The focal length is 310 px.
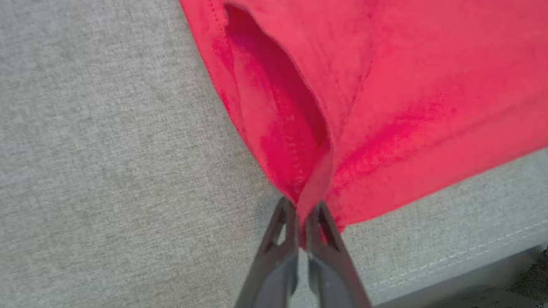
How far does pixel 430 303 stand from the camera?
0.143 metres

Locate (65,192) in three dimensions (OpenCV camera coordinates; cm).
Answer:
(-8.8, 1.7, 13.7)

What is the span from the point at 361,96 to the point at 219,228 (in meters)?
0.085

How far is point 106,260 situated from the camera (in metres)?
0.136

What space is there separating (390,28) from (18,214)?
0.175 meters

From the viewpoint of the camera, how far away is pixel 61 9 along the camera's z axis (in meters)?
0.143

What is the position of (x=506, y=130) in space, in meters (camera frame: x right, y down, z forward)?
(0.109, -0.012, 0.132)

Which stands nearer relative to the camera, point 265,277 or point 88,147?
point 265,277

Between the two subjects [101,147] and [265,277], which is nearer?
[265,277]

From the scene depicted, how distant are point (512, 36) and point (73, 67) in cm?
19.3

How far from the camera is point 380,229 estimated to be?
144 mm

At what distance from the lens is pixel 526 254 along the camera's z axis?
14.7cm

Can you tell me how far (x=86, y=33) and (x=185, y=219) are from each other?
0.295 feet

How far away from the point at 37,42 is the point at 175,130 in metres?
0.068

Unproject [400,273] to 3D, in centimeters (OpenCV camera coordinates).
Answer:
(6.3, 6.0, 14.2)

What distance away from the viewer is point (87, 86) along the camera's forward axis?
14.0cm

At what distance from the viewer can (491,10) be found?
130 millimetres

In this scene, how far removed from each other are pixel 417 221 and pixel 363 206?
0.037 meters

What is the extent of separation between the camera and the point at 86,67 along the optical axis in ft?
0.462

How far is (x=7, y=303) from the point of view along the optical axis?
133 mm
